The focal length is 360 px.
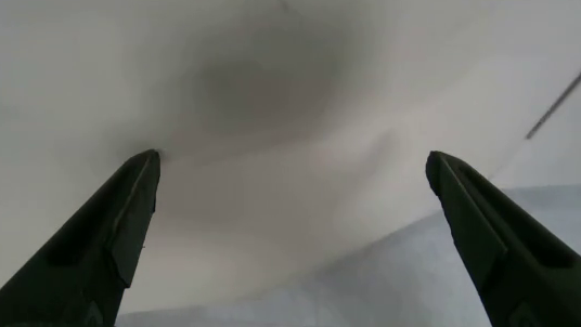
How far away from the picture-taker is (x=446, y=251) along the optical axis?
66.7 cm

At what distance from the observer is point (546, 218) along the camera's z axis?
2.074 ft

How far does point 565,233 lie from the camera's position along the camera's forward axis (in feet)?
2.043

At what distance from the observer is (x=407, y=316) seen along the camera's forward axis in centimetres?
65.3

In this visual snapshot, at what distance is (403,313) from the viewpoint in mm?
656

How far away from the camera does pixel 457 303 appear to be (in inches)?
25.07
